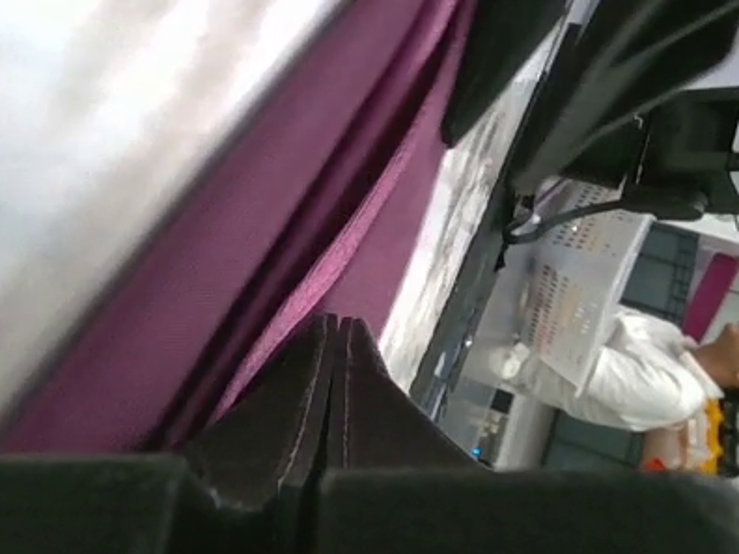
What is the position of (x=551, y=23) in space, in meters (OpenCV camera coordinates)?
(0.058, -0.080, 0.227)

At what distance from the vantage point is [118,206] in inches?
3.68

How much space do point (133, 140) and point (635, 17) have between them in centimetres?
14.1

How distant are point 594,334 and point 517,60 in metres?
0.71

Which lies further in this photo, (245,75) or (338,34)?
(338,34)

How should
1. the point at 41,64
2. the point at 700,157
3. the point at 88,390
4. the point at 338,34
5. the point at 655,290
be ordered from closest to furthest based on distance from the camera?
the point at 41,64 → the point at 88,390 → the point at 338,34 → the point at 700,157 → the point at 655,290

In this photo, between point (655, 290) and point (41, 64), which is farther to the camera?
point (655, 290)

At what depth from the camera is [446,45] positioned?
0.614ft

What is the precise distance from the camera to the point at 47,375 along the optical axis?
9.1 centimetres

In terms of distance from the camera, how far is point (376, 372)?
11.0cm

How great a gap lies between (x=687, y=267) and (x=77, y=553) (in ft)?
9.14

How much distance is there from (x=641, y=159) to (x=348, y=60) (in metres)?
0.42

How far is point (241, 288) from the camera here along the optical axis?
0.405 ft

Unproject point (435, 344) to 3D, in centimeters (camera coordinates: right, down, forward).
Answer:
(3.6, 3.6, 39.8)

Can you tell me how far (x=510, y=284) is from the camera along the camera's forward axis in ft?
2.31

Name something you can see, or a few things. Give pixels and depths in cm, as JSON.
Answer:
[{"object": "purple folds", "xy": [310, 174], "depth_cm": 13.6}]

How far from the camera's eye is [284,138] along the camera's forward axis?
0.12m

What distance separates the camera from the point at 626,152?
51.2 cm
